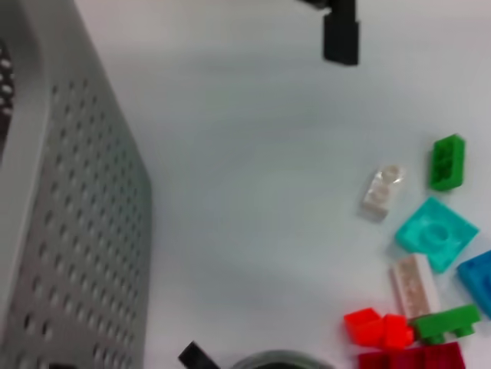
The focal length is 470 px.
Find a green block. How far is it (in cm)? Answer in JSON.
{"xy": [446, 161], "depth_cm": 27.4}
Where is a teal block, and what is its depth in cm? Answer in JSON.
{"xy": [436, 233], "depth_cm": 25.7}
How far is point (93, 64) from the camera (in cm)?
19.0
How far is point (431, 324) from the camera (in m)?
0.227
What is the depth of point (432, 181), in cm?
27.4
